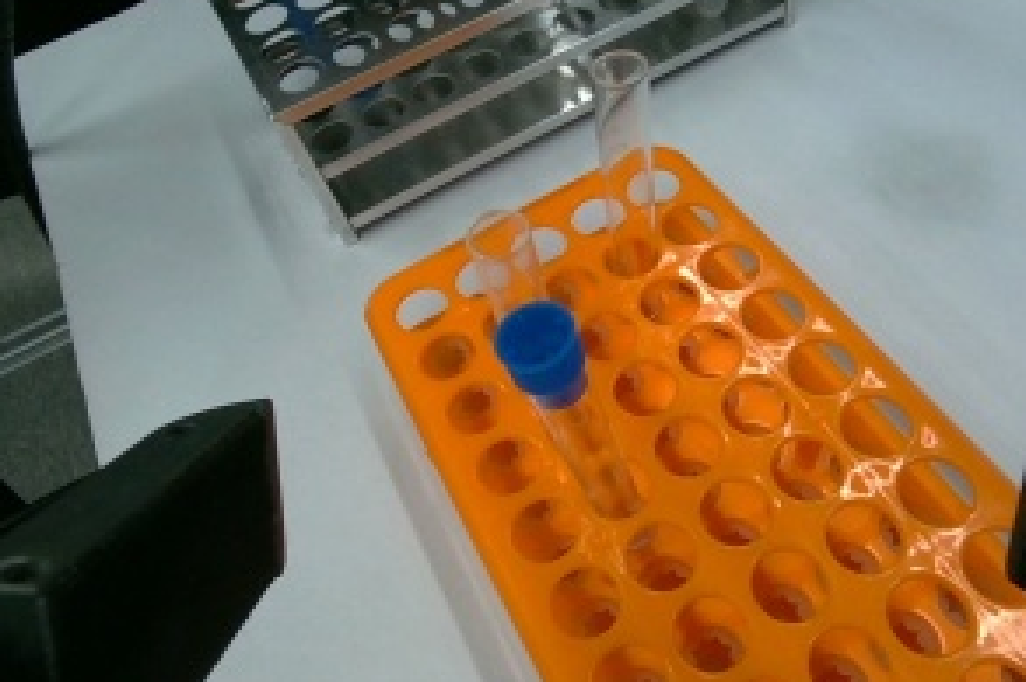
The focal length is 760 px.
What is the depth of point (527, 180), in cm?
34.6
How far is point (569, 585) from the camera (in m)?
0.195
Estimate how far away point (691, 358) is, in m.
0.229
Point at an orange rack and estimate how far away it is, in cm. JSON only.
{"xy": [782, 631], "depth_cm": 17.9}
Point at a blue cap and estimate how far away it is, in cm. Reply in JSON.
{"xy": [537, 344], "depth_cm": 14.5}
